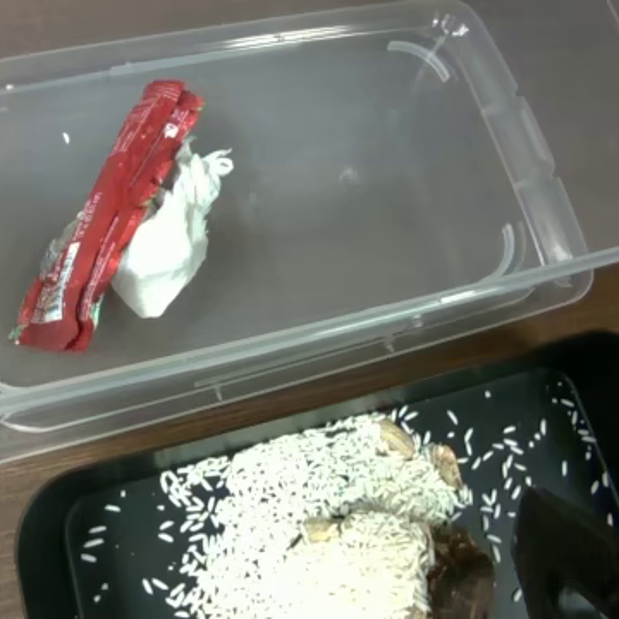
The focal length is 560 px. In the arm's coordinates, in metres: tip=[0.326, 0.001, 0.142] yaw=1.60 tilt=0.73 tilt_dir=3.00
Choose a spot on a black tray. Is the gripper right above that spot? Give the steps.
Black tray: pixel (587, 380)
Going straight down, the gripper lands at: (192, 489)
Gap right in the image ≈ 0.184 m
Gap up in the image ≈ 0.050 m
Image right, in the arm's axes = (cos(yaw), sin(yaw)) = (cos(1.60), sin(1.60)) = (-0.029, 1.000)
Image up, in the arm's axes = (-sin(yaw), cos(yaw)) = (-1.000, -0.029)
Move = gap right · image right + gap up · image up = 0.184 · (-0.029, 1.000) + 0.050 · (-1.000, -0.029) = (-0.055, 0.183) m
Goal = tip + move = (0.326, 0.001) + (-0.055, 0.183) = (0.271, 0.184) m
Length of the move = √((-0.055)² + 0.183²) = 0.191 m
Lined up (within 0.02 m)? 0.191 ≥ 0.02, so no
